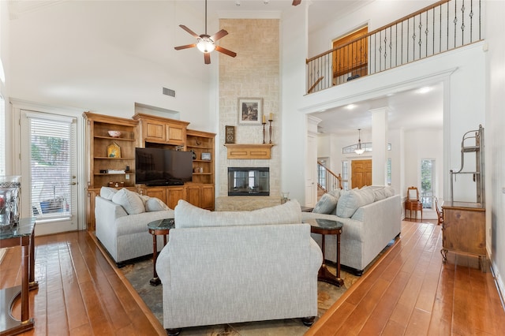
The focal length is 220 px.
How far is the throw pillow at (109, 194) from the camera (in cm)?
346.8
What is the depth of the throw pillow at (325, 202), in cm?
290.8
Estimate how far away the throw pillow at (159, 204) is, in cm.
313.3
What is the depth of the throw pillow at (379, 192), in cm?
340.6
